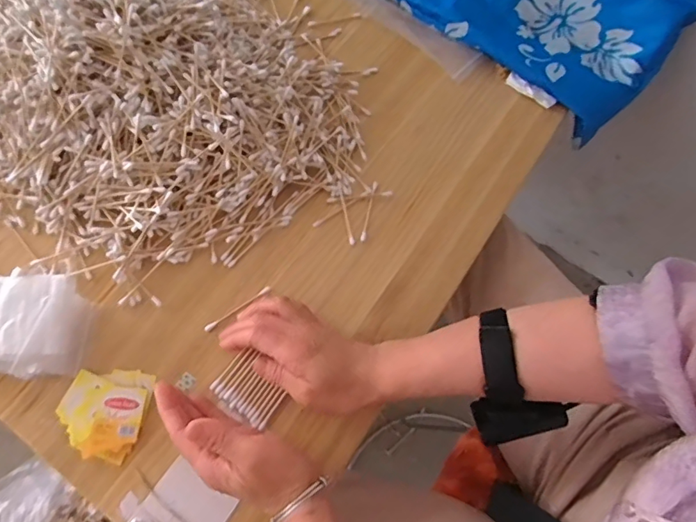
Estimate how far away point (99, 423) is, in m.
0.394
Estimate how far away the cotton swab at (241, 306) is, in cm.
44.7
